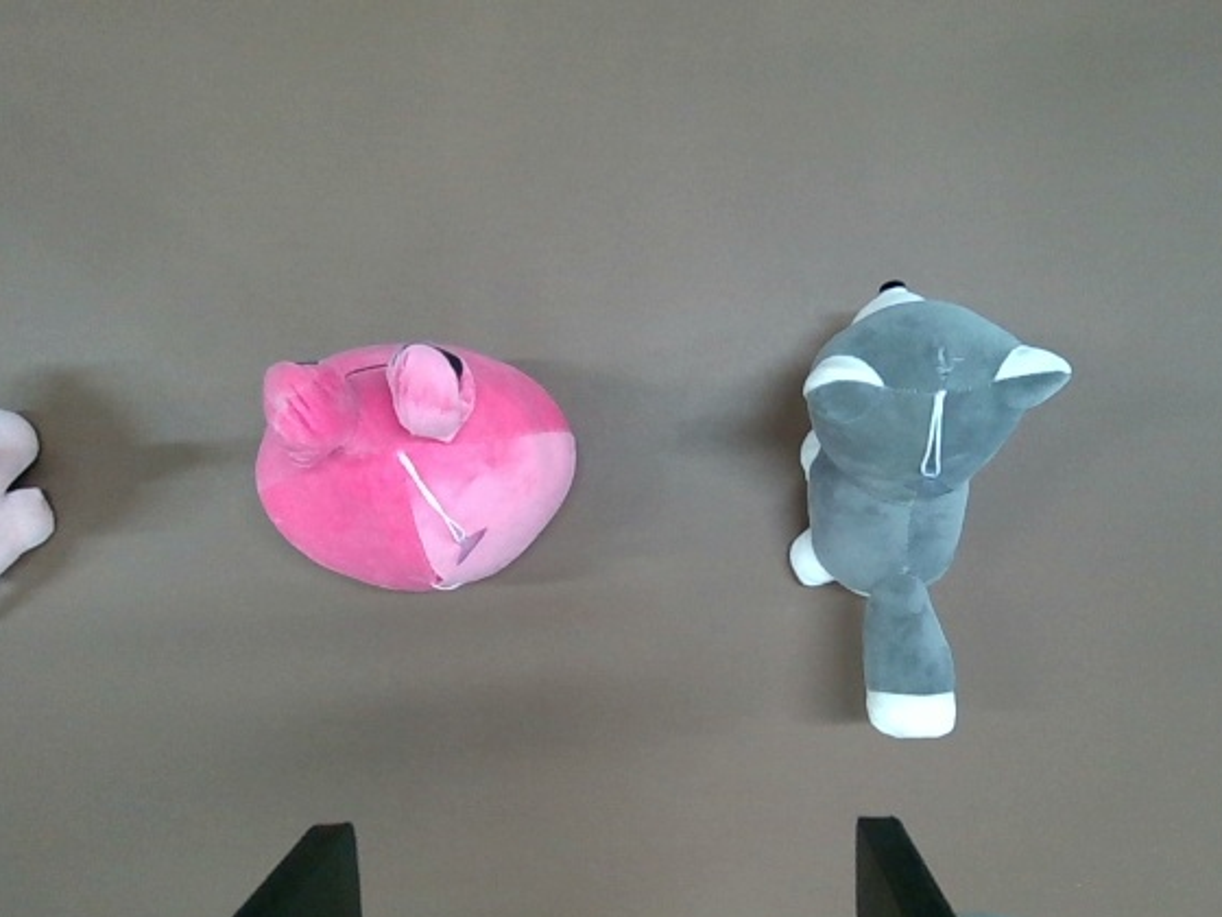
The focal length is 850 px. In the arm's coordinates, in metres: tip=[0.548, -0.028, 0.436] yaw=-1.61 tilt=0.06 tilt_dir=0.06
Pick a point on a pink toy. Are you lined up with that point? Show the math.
Pink toy: pixel (413, 463)
Spot straight below the gripper: (648, 577)
Offset right in the image ≈ -0.120 m
Offset up in the image ≈ 0.080 m
Image right, in the arm's axes = (cos(yaw), sin(yaw)) = (cos(-1.61), sin(-1.61)) = (-0.039, -0.999)
Image up, in the arm's axes = (-sin(yaw), cos(yaw)) = (0.999, -0.039)
Move = offset right · image right + offset up · image up = -0.120 · (-0.039, -0.999) + 0.080 · (0.999, -0.039) = (0.085, 0.117) m
Goal = tip + move = (0.548, -0.028) + (0.085, 0.117) = (0.633, 0.089) m
Distance to move = √(0.085² + 0.117²) = 0.145 m
Lined up (within 0.02 m)? 0.145 ≥ 0.02, so no
